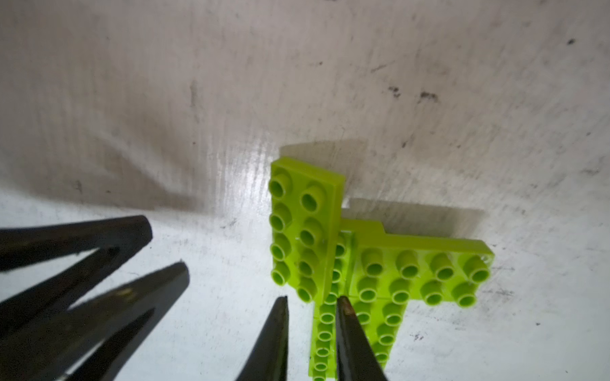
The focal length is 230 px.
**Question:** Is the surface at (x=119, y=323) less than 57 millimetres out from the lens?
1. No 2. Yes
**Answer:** 1

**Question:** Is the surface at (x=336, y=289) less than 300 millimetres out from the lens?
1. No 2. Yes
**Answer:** 2

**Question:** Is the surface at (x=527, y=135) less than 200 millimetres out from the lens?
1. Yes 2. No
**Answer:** 1

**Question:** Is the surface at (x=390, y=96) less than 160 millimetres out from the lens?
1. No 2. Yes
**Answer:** 2

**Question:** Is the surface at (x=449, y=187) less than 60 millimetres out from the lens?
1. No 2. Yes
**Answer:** 1

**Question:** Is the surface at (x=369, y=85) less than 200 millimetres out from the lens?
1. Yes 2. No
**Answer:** 1

